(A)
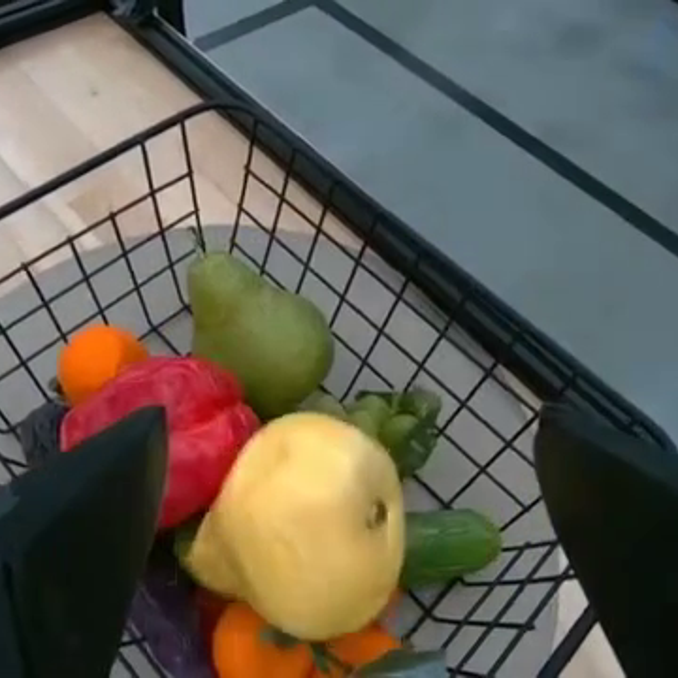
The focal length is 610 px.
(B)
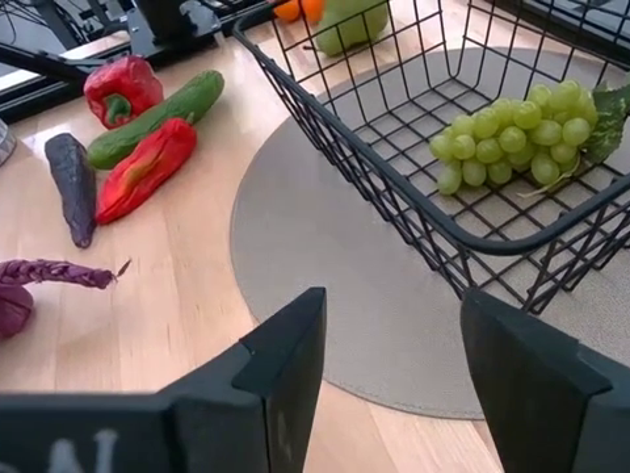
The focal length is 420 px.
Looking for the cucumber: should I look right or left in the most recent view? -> left
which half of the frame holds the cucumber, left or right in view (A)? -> right
